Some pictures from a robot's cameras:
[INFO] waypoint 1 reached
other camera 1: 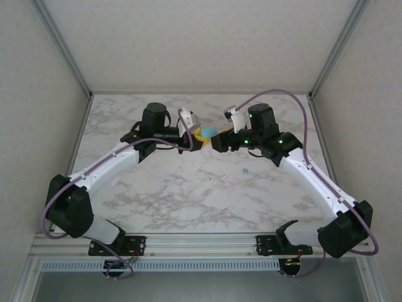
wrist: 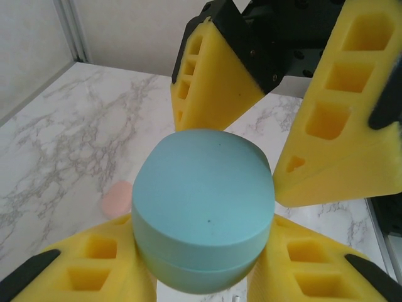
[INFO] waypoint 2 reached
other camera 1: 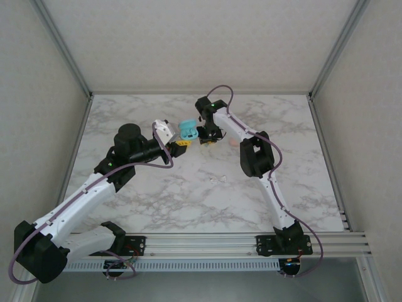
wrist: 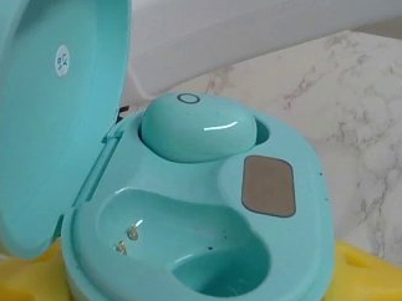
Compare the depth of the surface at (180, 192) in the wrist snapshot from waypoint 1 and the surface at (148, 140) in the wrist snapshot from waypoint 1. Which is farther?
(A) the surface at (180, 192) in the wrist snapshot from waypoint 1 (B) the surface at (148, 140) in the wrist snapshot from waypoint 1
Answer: B
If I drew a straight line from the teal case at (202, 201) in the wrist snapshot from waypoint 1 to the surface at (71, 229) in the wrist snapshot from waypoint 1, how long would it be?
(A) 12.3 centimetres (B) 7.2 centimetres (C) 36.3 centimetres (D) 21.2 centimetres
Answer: C
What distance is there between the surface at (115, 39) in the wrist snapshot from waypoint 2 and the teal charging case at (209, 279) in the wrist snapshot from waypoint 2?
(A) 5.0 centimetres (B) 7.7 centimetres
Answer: A
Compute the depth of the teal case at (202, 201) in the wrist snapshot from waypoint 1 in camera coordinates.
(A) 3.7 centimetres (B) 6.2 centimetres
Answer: B
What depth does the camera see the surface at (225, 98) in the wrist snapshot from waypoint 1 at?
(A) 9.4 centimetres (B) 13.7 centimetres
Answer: B
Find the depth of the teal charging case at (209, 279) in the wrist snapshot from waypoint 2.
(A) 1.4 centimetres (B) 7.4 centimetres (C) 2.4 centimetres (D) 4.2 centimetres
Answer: B
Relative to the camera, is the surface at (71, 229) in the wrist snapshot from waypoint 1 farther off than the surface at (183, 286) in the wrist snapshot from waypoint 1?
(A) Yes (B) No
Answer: A
